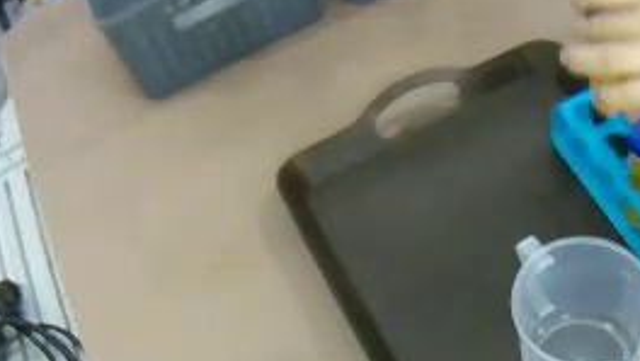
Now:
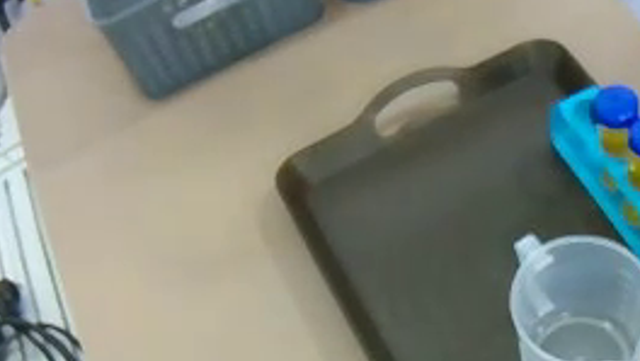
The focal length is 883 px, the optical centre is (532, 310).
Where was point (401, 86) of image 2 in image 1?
[402, 86]
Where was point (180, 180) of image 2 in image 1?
[181, 180]
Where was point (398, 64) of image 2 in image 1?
[399, 64]
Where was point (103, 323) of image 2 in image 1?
[104, 326]
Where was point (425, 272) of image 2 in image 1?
[426, 273]
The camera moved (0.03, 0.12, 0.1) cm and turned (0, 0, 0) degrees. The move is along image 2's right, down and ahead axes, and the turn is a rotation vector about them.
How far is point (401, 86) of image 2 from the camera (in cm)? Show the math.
Same point in image 1: (402, 86)
Lens distortion: too large to triangulate
Estimated depth ≈ 75.0 cm
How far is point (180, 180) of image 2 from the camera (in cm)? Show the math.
Same point in image 1: (181, 180)
Lens distortion: too large to triangulate
Estimated depth ≈ 76.3 cm
